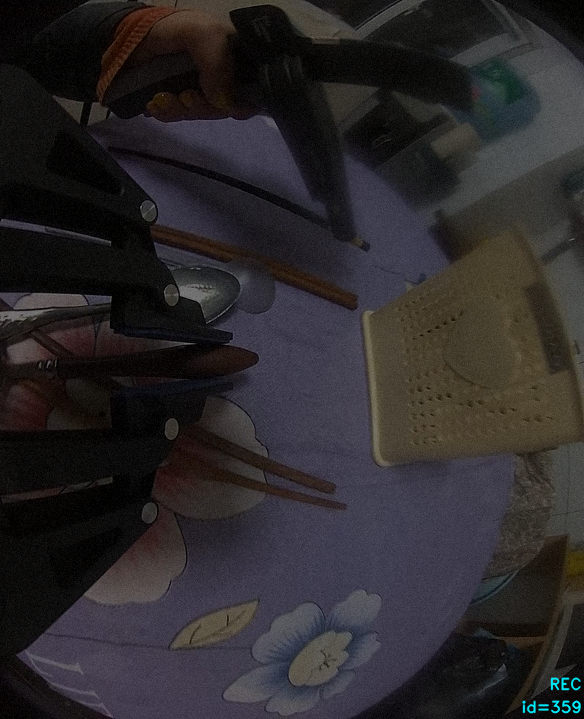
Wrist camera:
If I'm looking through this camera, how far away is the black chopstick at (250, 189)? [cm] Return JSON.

{"value_cm": 20.1}

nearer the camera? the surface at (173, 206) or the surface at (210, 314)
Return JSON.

{"value": "surface at (210, 314)"}

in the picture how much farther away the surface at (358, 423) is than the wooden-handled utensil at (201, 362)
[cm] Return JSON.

{"value_cm": 8.4}

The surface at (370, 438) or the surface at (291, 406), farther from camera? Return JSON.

{"value": "surface at (370, 438)"}

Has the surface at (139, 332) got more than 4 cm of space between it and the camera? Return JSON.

{"value": true}

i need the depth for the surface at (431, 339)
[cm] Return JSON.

{"value_cm": 17.3}

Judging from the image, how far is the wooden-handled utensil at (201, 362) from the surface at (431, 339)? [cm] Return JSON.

{"value_cm": 14.8}

